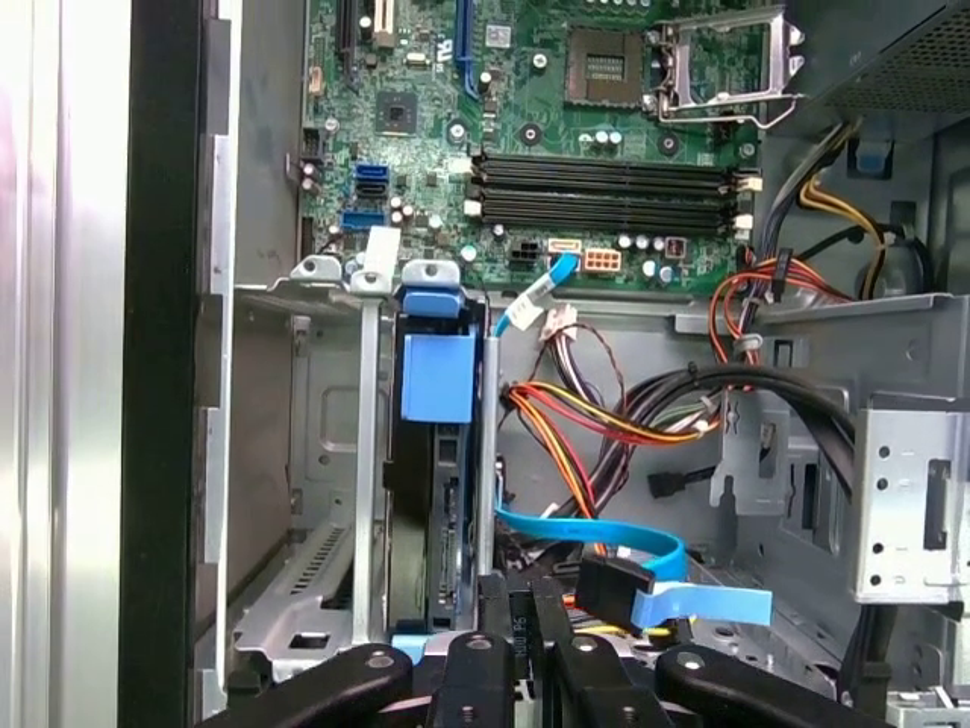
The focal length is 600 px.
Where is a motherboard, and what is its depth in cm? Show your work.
Position in the image: (487, 128)
Opposite edges: (302, 147), (757, 147)
Apparent size = 757 − 302 = 455 px
Real size ≈ 24.3 cm
Depth = focal length × real size / apparent size = 600 × 24.3 / 455 = 32.0 cm
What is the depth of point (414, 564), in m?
0.187
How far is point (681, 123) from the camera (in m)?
0.323
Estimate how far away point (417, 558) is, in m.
0.187
